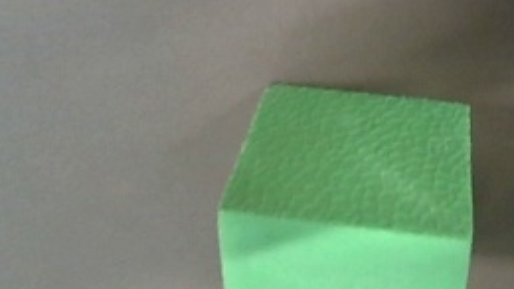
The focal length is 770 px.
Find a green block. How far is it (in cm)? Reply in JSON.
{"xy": [348, 238], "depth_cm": 18.4}
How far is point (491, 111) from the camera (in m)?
0.229
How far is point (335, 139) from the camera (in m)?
0.210
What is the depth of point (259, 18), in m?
0.222
